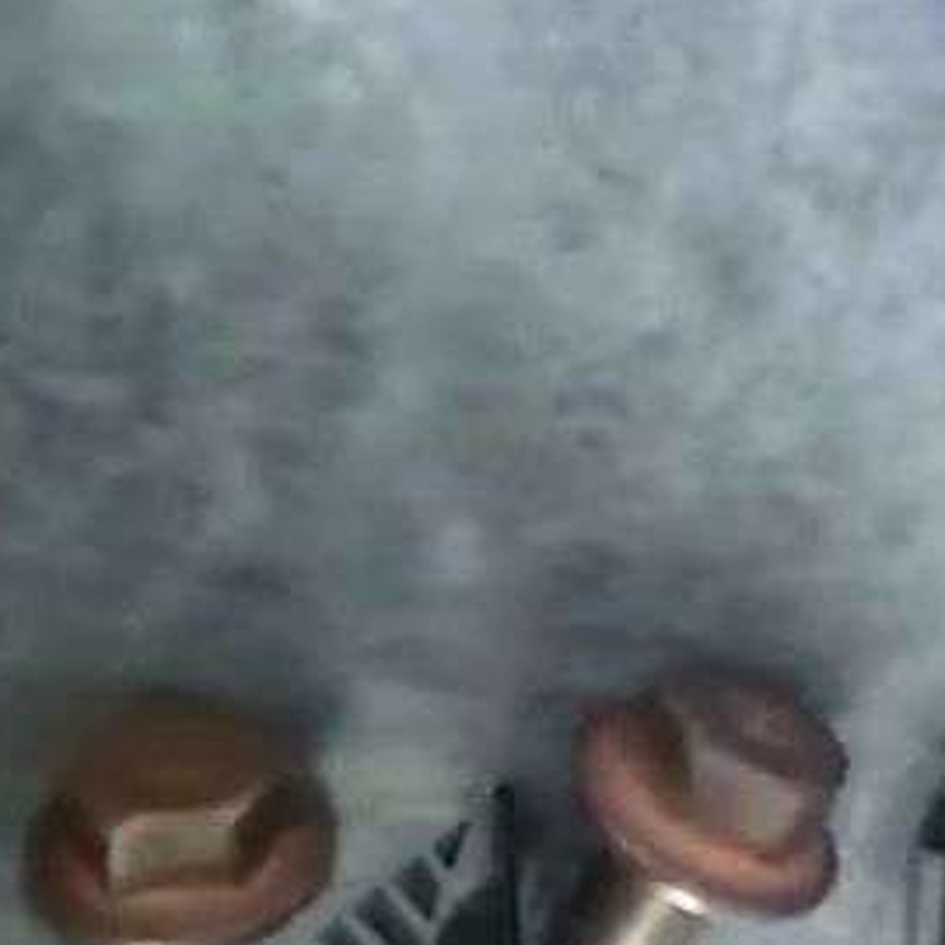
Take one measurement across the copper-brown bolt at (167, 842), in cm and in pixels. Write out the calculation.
Actual size ~ 2.1 cm
Opposite edges: (60, 930), (288, 745)
Size in pixels = sqrt((288 - 60)**2 + (930 - 745)**2) = 294 px
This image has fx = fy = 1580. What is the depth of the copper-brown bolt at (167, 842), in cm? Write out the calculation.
Distance = focal length * actual size / size in pixels = 1580 * 2.1 / 294 = 11.3 cm
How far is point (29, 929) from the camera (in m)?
0.134
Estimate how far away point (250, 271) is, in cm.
10.8
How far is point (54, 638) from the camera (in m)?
0.120
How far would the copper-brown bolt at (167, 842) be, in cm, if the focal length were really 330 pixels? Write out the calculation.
Distance = focal length * actual size / size in pixels = 330 * 2.1 / 294 = 2.4 cm
